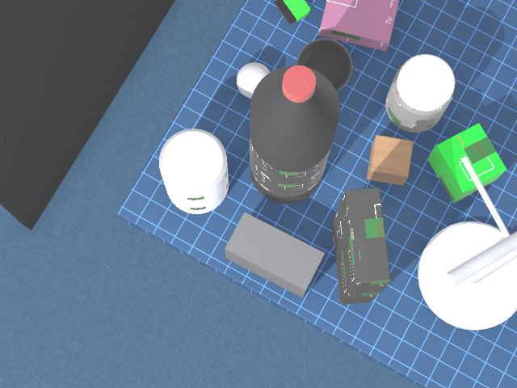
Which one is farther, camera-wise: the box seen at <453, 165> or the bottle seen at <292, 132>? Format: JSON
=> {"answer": "box"}
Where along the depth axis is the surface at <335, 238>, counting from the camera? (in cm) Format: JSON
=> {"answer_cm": 117}
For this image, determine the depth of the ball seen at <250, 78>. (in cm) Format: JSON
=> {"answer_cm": 120}
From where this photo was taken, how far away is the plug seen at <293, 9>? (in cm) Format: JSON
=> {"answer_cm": 126}
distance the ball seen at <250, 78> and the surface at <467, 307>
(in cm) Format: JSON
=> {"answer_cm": 37}
